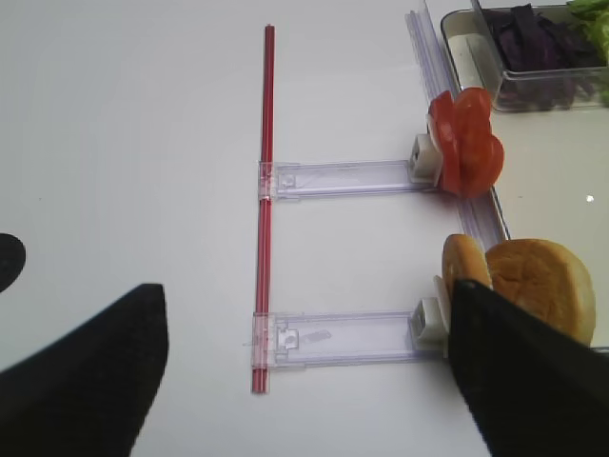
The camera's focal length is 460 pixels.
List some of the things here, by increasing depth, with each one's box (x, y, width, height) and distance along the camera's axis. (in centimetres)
bread bun: [442, 234, 49, 66]; 26.7 cm
bread bun: [486, 239, 110, 107]; 27.8 cm
red rod: [252, 25, 23, 368]; 31.8 cm
red tomato slice: [460, 135, 44, 63]; 35.3 cm
red tomato slice: [429, 91, 32, 104]; 37.3 cm
black round object: [0, 233, 26, 59]; 38.4 cm
clear plastic container: [442, 0, 167, 111]; 43.0 cm

